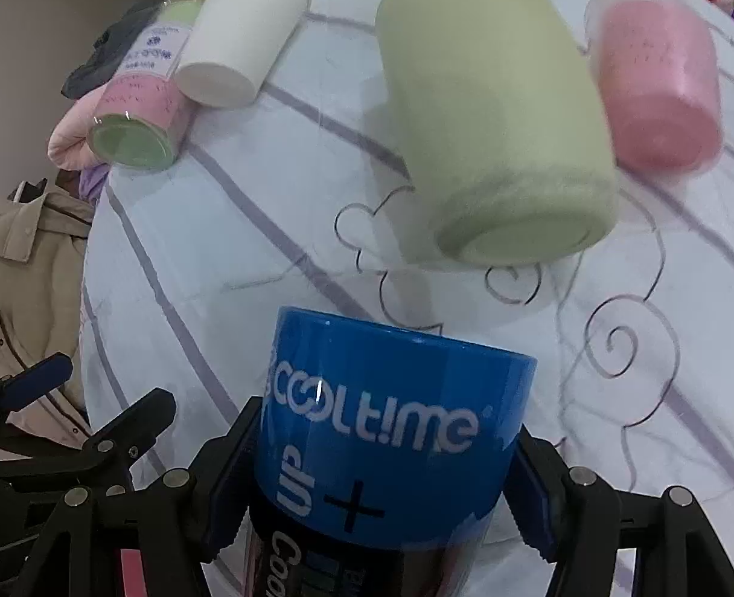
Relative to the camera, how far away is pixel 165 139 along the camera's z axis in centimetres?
18.4

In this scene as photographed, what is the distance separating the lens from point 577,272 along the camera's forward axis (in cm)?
12.1

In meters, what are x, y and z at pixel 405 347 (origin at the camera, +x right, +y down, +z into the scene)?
(0.007, 0.009, 0.067)

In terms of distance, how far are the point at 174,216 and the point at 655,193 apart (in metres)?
0.24

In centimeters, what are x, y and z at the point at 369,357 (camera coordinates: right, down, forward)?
(0.0, 1.1, 6.8)

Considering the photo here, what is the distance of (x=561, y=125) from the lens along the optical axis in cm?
7.8

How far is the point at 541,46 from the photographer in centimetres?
8.2

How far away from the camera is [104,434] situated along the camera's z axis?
0.11m

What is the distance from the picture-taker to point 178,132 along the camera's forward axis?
0.640 ft

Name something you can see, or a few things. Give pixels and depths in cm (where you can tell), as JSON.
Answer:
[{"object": "pink cup", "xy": [658, 77]}, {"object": "blue container", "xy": [392, 427], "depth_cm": 6.6}, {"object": "striped quilt", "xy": [685, 318], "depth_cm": 10.2}, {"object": "green cup", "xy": [495, 119], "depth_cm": 8.2}]

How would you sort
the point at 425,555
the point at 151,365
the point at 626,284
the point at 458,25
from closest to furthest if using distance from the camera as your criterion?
1. the point at 425,555
2. the point at 458,25
3. the point at 626,284
4. the point at 151,365

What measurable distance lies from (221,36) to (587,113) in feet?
0.61

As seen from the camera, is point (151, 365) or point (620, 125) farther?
point (151, 365)

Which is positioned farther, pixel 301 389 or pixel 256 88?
pixel 256 88

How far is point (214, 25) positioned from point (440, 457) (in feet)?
0.75

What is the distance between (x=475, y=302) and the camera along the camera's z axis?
130mm

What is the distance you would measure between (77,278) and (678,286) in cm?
86.2

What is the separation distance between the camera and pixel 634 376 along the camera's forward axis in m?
0.10
